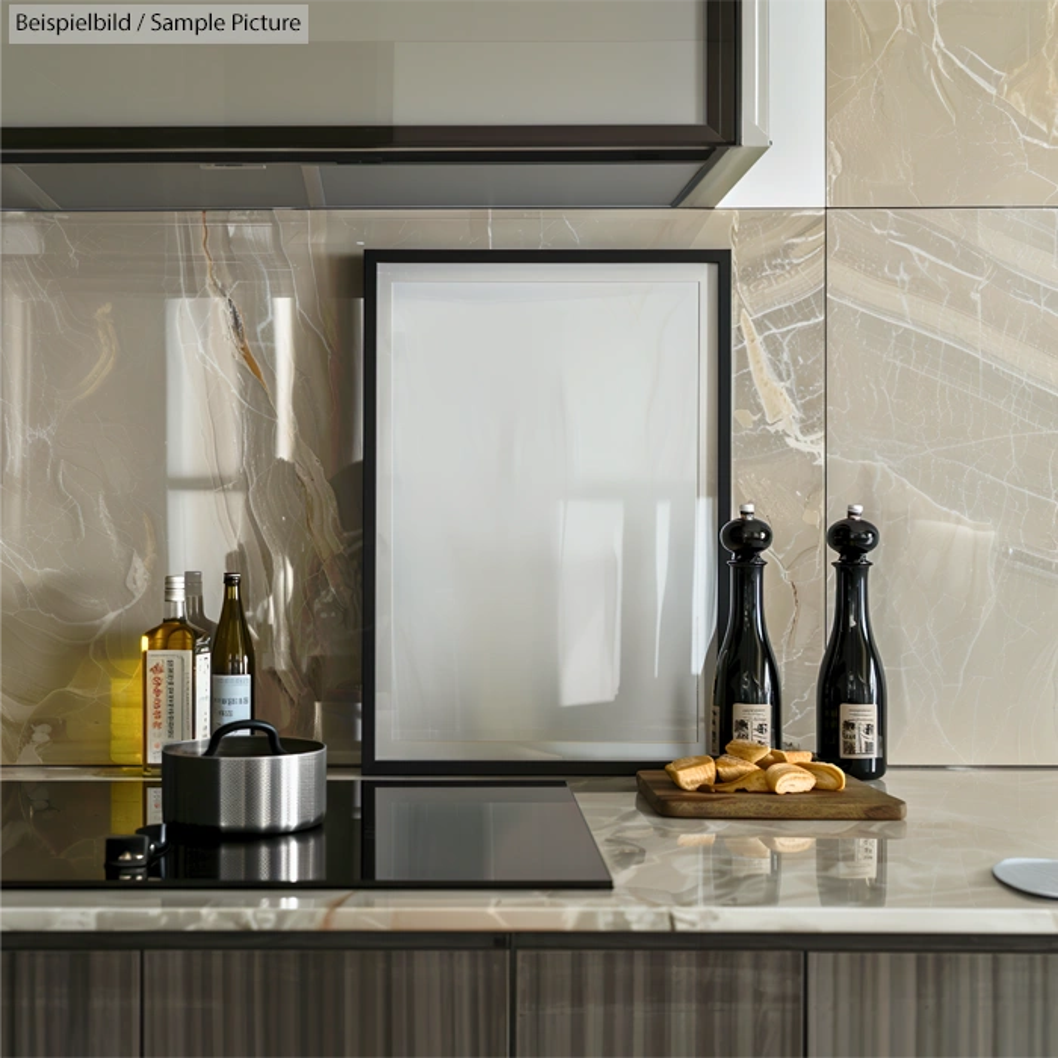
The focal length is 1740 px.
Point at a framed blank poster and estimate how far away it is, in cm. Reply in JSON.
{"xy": [540, 510], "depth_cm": 248.4}
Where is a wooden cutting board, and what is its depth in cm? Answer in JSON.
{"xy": [770, 804], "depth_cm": 212.3}
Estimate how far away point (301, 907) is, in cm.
181.5
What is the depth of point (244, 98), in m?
2.150
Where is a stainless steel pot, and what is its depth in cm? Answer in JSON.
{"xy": [245, 782], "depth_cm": 201.2}
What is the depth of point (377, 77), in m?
2.149
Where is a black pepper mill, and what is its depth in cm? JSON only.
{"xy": [853, 659], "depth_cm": 236.9}
